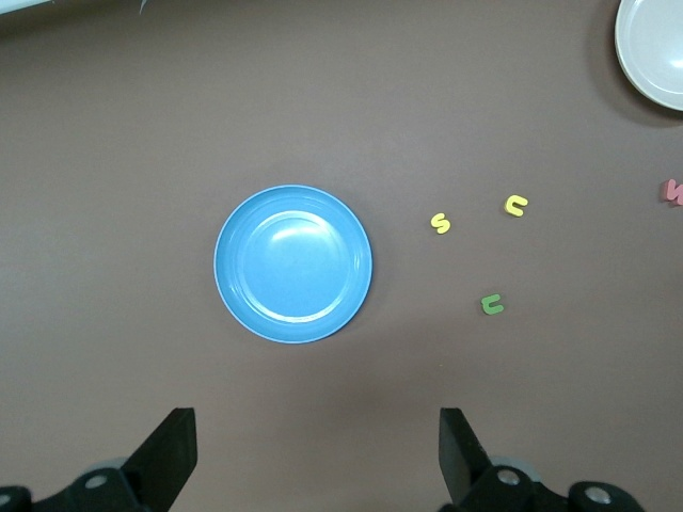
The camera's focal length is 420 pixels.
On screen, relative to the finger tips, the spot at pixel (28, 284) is higher.
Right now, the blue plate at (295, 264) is 37.6 cm from the gripper tips.
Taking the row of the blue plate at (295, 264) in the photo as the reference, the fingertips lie below it.
